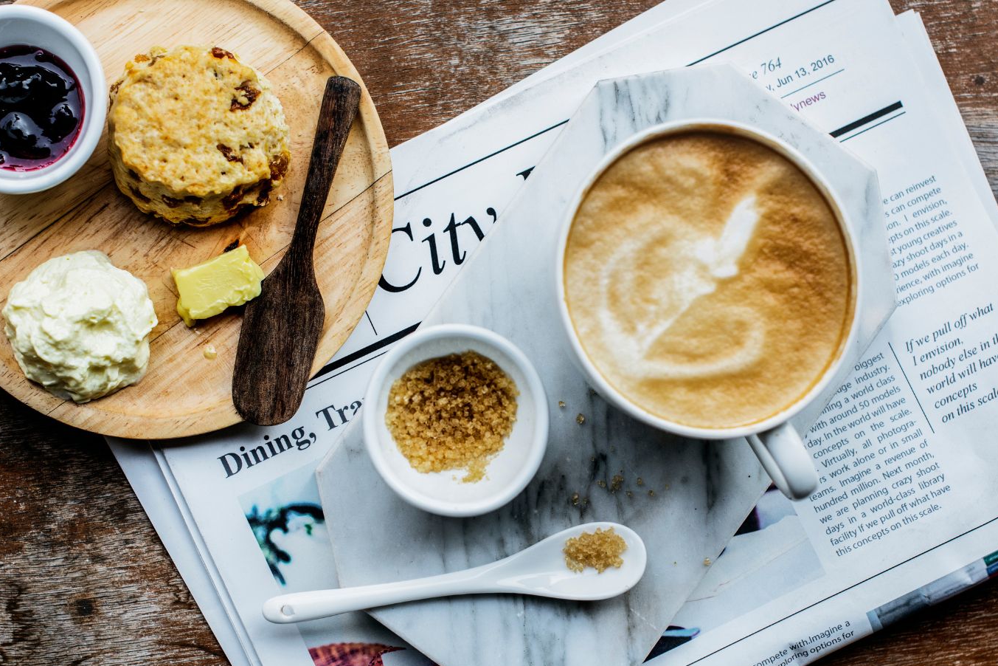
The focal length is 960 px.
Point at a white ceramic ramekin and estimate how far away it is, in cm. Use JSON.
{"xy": [449, 481], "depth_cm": 33.9}
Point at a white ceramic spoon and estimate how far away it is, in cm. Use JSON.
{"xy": [480, 579], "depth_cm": 34.9}
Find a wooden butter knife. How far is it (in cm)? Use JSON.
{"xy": [292, 286], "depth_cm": 34.6}
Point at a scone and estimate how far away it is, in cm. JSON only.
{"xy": [195, 135], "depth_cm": 32.9}
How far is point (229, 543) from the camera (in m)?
0.36
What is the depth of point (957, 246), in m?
0.38
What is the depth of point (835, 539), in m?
0.38
